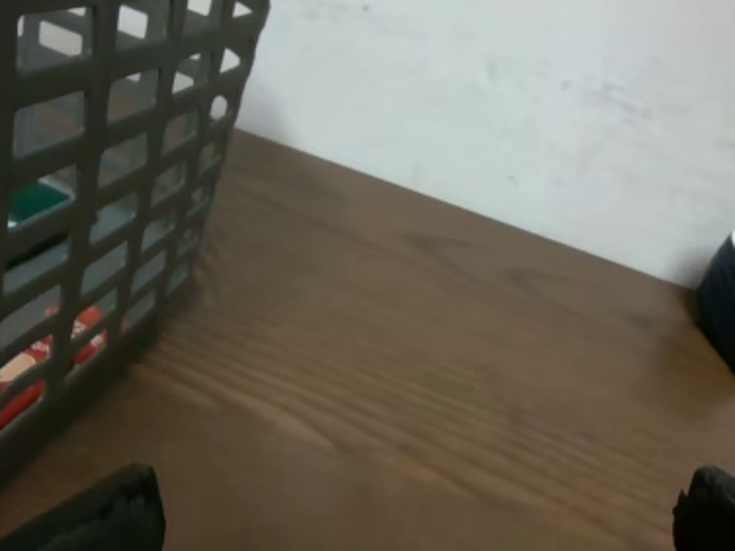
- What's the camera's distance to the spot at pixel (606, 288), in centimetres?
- Maybe 55.1 centimetres.
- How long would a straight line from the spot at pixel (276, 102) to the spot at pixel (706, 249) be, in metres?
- They're about 0.430 metres apart.
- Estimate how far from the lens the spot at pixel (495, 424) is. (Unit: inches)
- I'd estimate 14.5 inches.
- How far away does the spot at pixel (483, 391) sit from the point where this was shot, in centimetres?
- Roughly 39.0 centimetres from the viewpoint.
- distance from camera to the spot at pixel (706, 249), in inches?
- That's 22.6 inches.
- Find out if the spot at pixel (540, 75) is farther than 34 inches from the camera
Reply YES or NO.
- NO
